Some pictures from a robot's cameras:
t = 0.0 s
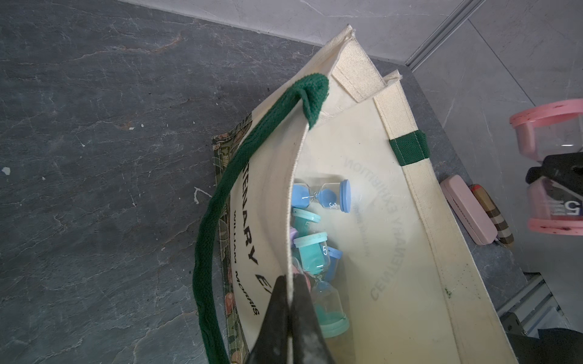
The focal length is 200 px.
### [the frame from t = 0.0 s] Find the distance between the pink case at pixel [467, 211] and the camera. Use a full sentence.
The pink case at pixel [467, 211] has a depth from the camera of 504 mm.

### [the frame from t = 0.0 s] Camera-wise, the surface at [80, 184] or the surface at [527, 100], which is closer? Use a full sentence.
Looking at the surface at [80, 184] and the surface at [527, 100], what sits nearer the lens is the surface at [80, 184].

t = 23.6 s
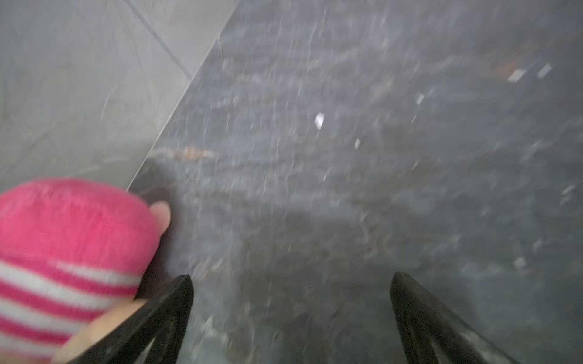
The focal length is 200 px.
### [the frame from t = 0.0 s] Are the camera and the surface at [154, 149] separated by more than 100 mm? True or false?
True

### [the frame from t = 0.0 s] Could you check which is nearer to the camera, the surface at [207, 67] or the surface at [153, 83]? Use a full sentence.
In the comparison between the surface at [207, 67] and the surface at [153, 83], the closer to the camera is the surface at [153, 83].

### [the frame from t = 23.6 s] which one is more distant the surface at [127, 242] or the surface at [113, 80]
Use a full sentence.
In terms of distance to the camera, between the surface at [127, 242] and the surface at [113, 80] the larger belongs to the surface at [113, 80].

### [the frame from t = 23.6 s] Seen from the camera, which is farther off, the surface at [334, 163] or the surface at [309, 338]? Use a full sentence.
Between the surface at [334, 163] and the surface at [309, 338], the object deeper in the scene is the surface at [334, 163].

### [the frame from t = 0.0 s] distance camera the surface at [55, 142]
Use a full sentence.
The surface at [55, 142] appears at a camera distance of 265 mm.

